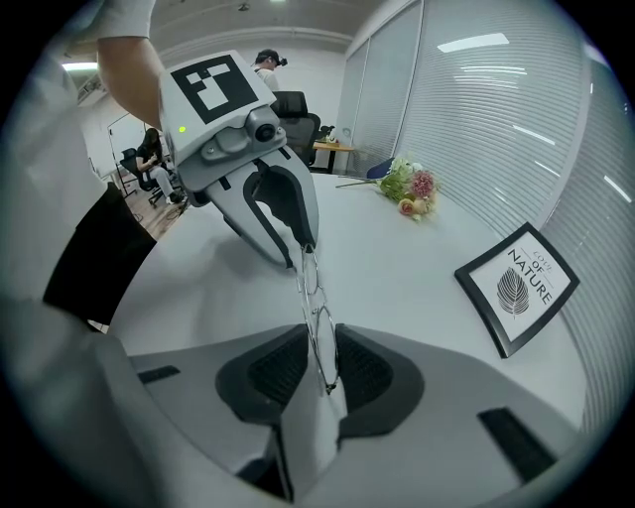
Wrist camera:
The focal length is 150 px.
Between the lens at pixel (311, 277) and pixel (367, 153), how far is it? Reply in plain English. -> Roughly 188.8 centimetres.
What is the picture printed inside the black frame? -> It shows a dark leaf with visible veins, along with some lettering.
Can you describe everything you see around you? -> I'm looking over a white table in an office-like room, with my gripper jaws in front and a second gripper reaching in from the upper left, and a thin wire-like item between them. A bunch of artificial-looking or real flowers and a black-framed print lie on the table. Behind it are office chairs, a couple of people and a wall of glass panels with blinds.
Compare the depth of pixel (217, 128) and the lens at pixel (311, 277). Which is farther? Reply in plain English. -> That would be the lens at pixel (311, 277).
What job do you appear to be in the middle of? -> Handling a thin, wire-framed item with two grippers
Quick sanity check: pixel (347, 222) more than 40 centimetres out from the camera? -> no
